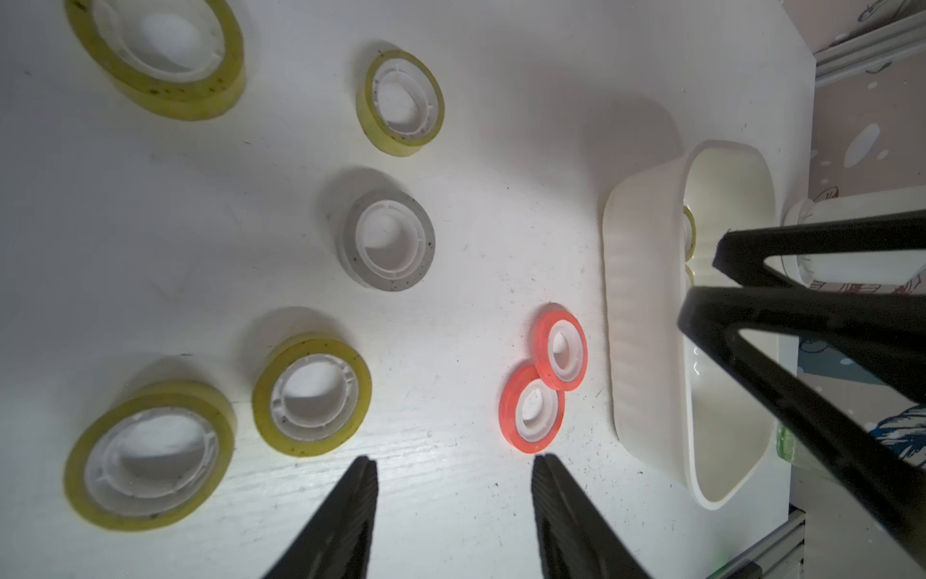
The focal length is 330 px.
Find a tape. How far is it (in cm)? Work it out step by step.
Pixel: (127, 489)
Edges: (117, 406), (191, 512)
Size in pixels = √((191 - 117)² + (512 - 406)²) = 129 px
True size ≈ 4.4 cm
Depth = focal length × true size / size in pixels = 330 × 4.4 / 129 = 11.3 cm
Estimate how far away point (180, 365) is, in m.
0.130
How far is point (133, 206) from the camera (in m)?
0.123
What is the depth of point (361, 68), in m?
0.165
